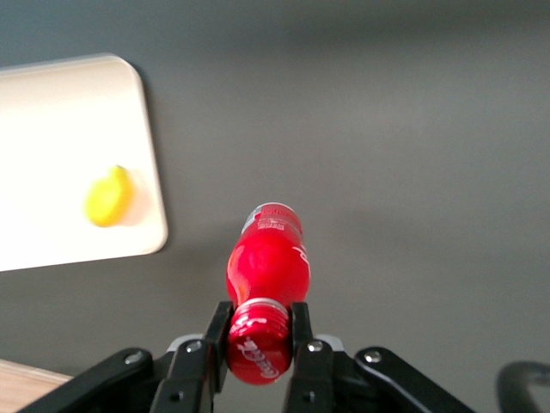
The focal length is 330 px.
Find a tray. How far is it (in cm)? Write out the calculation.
Location: (52, 130)
Opposite edges: (62, 62), (85, 261)
Size in the image = √((85 - 62)² + (261 - 62)²) = 200 px
Real size ≈ 27.5 cm
Distance from the camera = focal length × real size / size in the image = 330 × 27.5 / 200 = 45.4 cm
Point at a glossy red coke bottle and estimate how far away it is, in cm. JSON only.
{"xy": [265, 262], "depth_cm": 17.1}
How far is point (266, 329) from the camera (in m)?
0.12
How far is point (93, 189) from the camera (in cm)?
41.9
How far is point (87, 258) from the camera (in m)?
0.48
